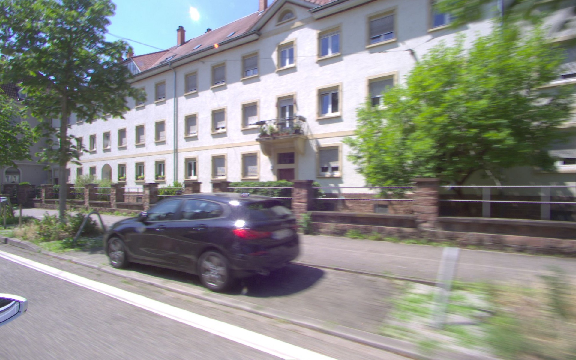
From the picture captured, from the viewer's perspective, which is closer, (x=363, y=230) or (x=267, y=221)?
(x=267, y=221)

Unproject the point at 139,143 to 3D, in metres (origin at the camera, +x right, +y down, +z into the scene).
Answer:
(-12.35, -3.36, 24.51)

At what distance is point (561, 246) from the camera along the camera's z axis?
593cm

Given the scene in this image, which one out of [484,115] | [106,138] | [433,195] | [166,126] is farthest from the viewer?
[106,138]

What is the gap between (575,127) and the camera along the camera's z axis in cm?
870

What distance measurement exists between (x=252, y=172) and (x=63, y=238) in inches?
424

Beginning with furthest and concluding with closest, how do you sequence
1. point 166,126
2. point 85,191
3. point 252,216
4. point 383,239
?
point 166,126, point 85,191, point 383,239, point 252,216

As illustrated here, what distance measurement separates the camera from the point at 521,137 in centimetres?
815

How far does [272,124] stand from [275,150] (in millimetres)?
1474

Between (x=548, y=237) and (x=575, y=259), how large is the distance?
0.55 m

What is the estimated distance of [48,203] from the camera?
19.7m

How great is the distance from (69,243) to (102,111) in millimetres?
5343

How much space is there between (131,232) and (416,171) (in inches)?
370

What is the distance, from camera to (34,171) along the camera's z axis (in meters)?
33.4

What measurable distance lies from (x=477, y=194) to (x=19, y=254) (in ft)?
48.8

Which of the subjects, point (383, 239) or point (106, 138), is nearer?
point (383, 239)

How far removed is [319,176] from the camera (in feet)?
51.0

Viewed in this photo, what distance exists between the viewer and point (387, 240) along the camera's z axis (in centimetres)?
771

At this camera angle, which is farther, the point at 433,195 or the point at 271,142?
the point at 271,142

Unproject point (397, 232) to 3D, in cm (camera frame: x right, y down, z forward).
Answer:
(281, 117, 760)

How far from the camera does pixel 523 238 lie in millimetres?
6250

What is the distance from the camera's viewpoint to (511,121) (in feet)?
25.8

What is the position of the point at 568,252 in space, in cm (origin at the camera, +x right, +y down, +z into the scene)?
(558, 128, 587)
